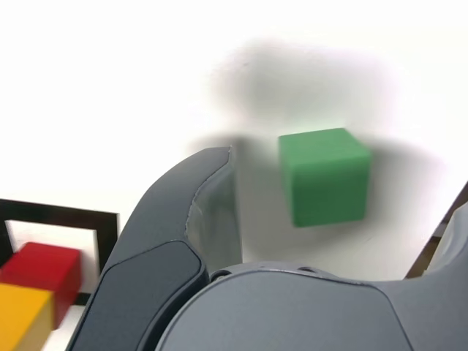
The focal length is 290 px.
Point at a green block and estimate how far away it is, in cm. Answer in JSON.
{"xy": [325, 164], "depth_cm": 14.1}
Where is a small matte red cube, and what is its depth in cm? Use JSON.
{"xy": [47, 267], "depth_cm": 19.6}
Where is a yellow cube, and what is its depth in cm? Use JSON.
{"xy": [26, 314], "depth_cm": 16.5}
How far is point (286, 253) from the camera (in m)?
0.219
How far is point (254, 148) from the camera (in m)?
0.177
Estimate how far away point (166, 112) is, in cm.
16.6
